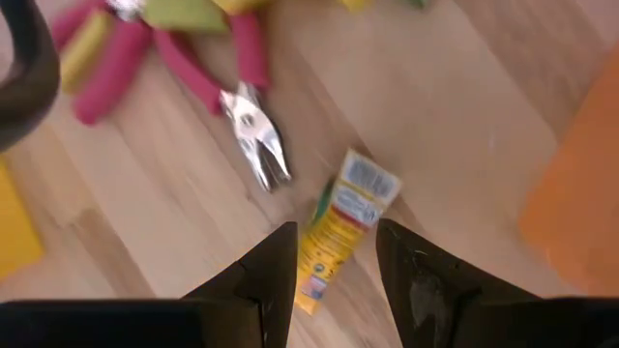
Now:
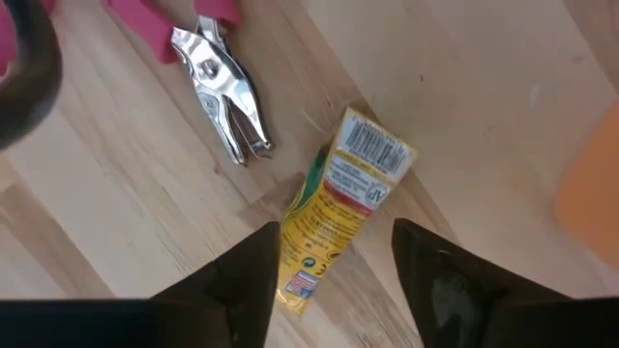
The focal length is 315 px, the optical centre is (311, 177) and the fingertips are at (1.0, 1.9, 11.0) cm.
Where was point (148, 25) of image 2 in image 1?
[202, 88]
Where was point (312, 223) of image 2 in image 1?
[322, 236]
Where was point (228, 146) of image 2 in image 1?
[259, 178]
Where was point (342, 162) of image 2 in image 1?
[345, 189]
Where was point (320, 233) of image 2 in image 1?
[328, 244]
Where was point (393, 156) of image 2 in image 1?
[383, 184]
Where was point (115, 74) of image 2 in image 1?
[175, 125]
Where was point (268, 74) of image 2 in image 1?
[290, 124]
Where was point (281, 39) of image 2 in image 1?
[301, 98]
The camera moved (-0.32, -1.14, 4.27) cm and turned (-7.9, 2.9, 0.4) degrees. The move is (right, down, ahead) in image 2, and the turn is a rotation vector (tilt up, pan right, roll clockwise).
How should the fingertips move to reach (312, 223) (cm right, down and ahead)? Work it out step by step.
Same point in image 1: (322, 236)
Lens distortion: small
Corrected for the turn = (322, 236) rotated by (7.9, -2.9, -0.4) degrees = (306, 192)
Disparity in y = 192 - 223 = -31 px
Pixels from centre = 192 - 177 = 15 px
Depth = (focal length × move down - pixels from centre × move ahead) / disparity = (315 × (-1.14) - 15 × 4.27) / (-31) = (-359.1 - 64.05) / (-31) = -423.15 / (-31) = 13.6 cm
Right of the camera = (x - centre x) × depth / focal length = (312 - 311) × 13.6 / 315 = 0.0 cm
Down from the camera = (y - centre y) × depth / focal length = (223 - 177) × 13.6 / 315 = 2.0 cm
Offset = (right, down, depth) - fingertips = (0.0, 2.0, 13.6) - (1.0, 1.9, 11.0) = (-1.0, 0.1, 2.6) cm
Between the fingers? no
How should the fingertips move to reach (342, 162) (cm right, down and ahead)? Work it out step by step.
Same point in image 1: (345, 189)
Lens distortion: small
Corrected for the turn = (345, 189) rotated by (7.9, -2.9, -0.4) degrees = (329, 145)
Disparity in y = 145 - 162 = -17 px
Pixels from centre = 145 - 177 = -32 px
Depth = (focal length × move down - pixels from centre × move ahead) / disparity = (315 × (-1.14) - (-32) × 4.27) / (-17) = (-359.1 - (-136.64)) / (-17) = -222.46 / (-17) = 13.1 cm
Right of the camera = (x - centre x) × depth / focal length = (342 - 311) × 13.1 / 315 = 1.3 cm
Down from the camera = (y - centre y) × depth / focal length = (162 - 177) × 13.1 / 315 = -0.6 cm
Offset = (right, down, depth) - fingertips = (1.3, -0.6, 13.1) - (1.0, 1.9, 11.0) = (0.3, -2.5, 2.1) cm
Between the fingers? no
